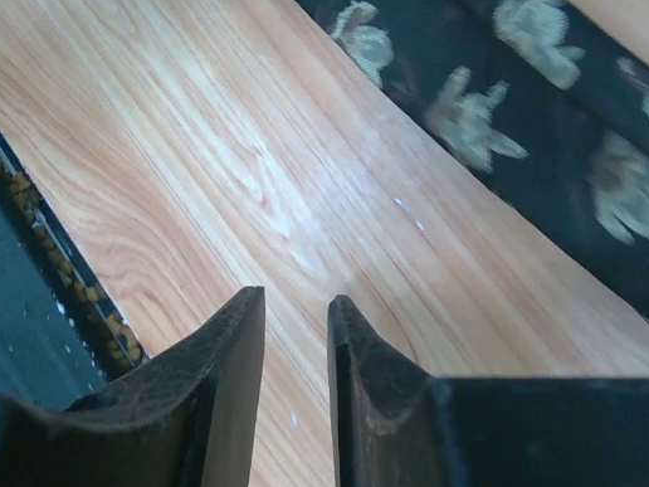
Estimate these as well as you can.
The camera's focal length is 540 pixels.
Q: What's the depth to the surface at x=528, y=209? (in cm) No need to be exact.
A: 16
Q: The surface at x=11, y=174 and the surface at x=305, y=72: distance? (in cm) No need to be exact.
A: 15
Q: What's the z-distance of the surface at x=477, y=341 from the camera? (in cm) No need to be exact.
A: 17
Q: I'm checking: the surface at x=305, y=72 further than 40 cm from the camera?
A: No
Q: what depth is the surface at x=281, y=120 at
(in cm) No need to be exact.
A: 19
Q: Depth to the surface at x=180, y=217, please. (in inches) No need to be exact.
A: 8
